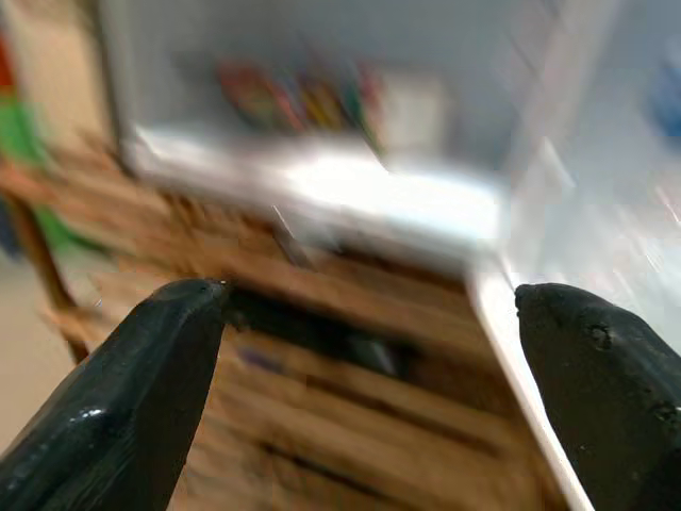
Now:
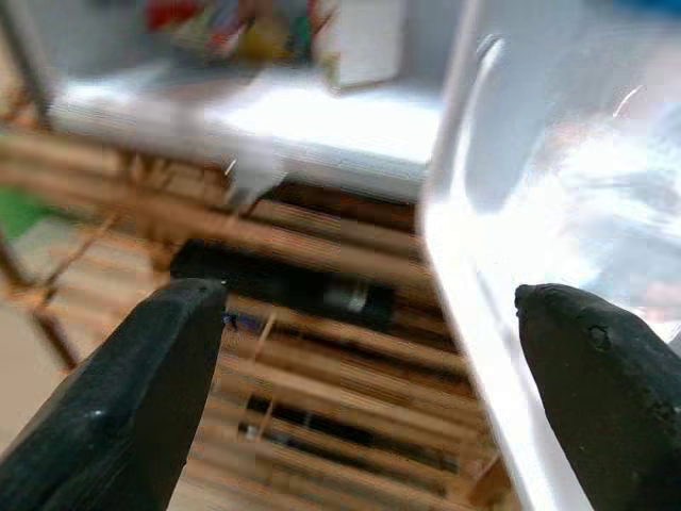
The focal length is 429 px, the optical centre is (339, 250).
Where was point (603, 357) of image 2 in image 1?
on the gripper
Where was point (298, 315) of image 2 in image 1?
[320, 363]
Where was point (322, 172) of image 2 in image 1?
[367, 232]
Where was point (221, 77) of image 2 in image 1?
[282, 138]
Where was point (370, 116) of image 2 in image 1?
[415, 187]
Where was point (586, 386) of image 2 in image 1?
on the gripper
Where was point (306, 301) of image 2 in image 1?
[330, 351]
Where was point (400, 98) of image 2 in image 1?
[441, 173]
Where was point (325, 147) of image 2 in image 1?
[372, 210]
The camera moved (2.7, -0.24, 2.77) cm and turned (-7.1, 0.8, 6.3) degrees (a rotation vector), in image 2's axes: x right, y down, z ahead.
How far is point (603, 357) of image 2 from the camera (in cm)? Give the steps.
Same point in image 1: it moves with the camera, so can't triangulate
Estimated depth ≈ 6.9 cm
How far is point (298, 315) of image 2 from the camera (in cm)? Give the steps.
Same point in image 1: (320, 363)
Lens distortion: small
Corrected for the turn = (320, 363) rotated by (7.1, -0.8, -6.3) degrees = (324, 309)
Disparity in x = 324 - 298 = 26 px
Pixels from centre = 324 - 339 = -15 px
Depth = (focal length * move right - pixels from centre * move ahead) / disparity = (429 * 2.7 - (-15) * 2.77) / 26 = (1158.3 - (-41.55)) / 26 = 1199.85 / 26 = 46.1 cm
